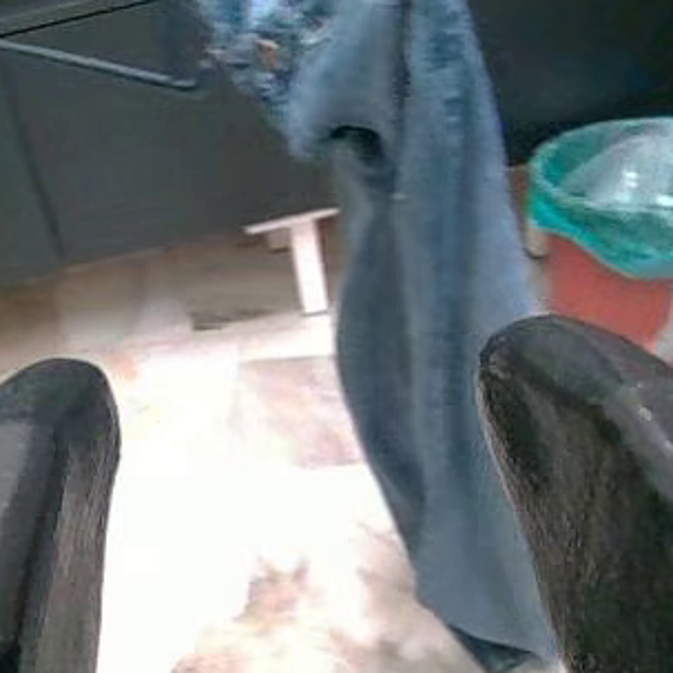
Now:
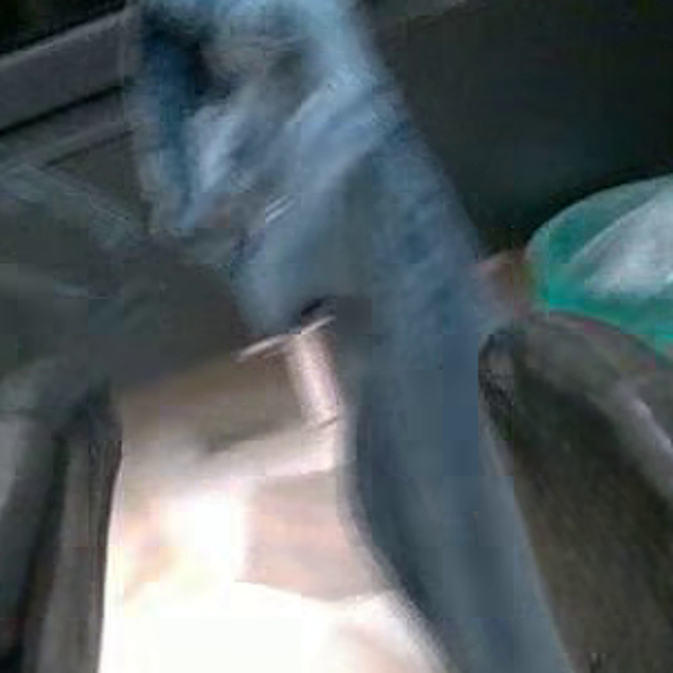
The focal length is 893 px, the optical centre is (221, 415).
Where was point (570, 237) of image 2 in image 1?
[570, 157]
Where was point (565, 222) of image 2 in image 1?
[567, 143]
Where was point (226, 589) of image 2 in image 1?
[208, 451]
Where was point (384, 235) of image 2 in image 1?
[417, 44]
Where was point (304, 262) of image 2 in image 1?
[341, 80]
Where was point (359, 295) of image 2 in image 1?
[382, 122]
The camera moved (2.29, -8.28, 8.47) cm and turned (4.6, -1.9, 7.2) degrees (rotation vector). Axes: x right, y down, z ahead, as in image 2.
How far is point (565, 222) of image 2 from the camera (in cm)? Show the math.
Same point in image 1: (567, 143)
Lens distortion: small
With the camera's turn undone = (567, 143) rotated by (-4.6, 1.9, -7.2) degrees = (561, 174)
Shift in y = 174 − 222 = -48 px
Pixels from centre = 174 − 415 = -241 px
Depth = (focal length × move down − pixels from centre × move ahead) / shift = (893 × (-8.28) − (-241) × 8.47) / (-48) = (-7394.04 − (-2041.27)) / (-48) = -5352.77 / (-48) = 111.5 cm
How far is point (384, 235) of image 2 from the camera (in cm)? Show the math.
Same point in image 1: (417, 44)
Lens distortion: small
With the camera's turn undone = (417, 44) rotated by (-4.6, 1.9, -7.2) degrees = (399, 100)
Shift in y = 100 − 235 = -135 px
Pixels from centre = 100 − 415 = -315 px
Depth = (focal length × move down − pixels from centre × move ahead) / shift = (893 × (-8.28) − (-315) × 8.47) / (-135) = (-7394.04 − (-2668.05)) / (-135) = -4725.99 / (-135) = 35.0 cm
